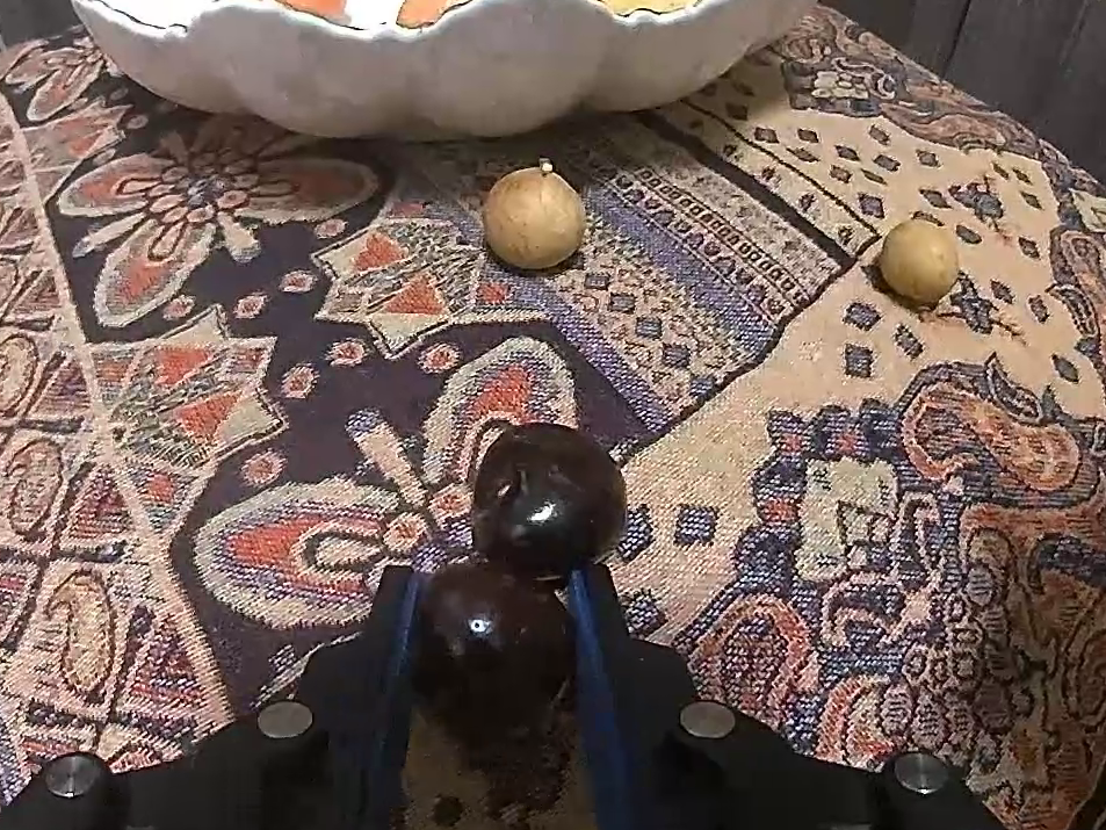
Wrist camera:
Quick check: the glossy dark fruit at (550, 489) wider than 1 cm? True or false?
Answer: True
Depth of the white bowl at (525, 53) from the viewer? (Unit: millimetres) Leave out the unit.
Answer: 146
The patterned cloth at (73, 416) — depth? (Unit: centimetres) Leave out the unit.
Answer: 15.3
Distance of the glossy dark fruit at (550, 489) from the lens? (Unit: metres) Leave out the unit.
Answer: 0.118
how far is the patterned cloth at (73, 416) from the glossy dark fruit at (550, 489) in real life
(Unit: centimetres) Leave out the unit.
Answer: 11.8
